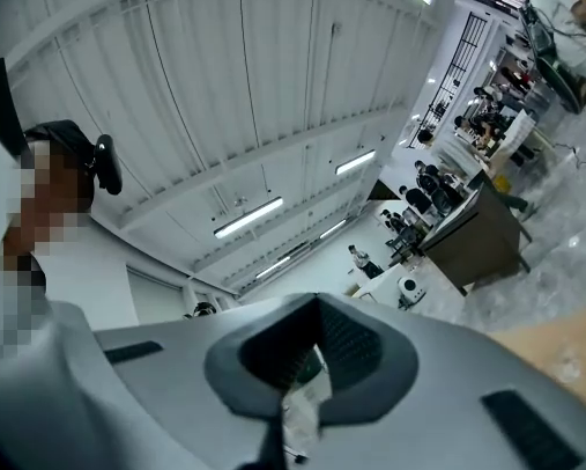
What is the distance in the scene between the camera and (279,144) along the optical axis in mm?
2002

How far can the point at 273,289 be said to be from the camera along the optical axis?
4.767 meters

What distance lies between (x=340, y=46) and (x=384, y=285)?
10.817 ft

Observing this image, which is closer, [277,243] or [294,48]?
[294,48]

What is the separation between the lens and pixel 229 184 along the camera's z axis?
2.206 meters

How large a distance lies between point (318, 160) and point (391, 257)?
3598 millimetres

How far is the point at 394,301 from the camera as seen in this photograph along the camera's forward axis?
233.6 centimetres

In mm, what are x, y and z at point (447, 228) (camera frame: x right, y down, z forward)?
(1303, -7, 1147)

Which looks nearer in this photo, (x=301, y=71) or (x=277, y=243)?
(x=301, y=71)

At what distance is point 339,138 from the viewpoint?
8.604 feet

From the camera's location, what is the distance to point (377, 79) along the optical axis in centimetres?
184.2

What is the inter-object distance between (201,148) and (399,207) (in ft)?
15.983

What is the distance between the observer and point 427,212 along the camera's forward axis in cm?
325.0

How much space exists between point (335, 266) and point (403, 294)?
2668 mm

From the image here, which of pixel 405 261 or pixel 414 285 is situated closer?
pixel 414 285

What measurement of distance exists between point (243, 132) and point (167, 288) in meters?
2.615

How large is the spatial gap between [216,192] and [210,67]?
4.813 feet

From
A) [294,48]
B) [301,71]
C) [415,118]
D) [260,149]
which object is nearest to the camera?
[294,48]

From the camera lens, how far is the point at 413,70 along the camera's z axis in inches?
73.40

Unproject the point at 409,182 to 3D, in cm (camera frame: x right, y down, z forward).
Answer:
(284.5, -122.4, 354.1)

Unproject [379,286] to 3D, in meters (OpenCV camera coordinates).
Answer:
(1.296, 0.823, 2.457)

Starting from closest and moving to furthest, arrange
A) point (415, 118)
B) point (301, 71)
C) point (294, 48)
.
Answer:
point (294, 48) → point (301, 71) → point (415, 118)

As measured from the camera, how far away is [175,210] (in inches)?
78.69
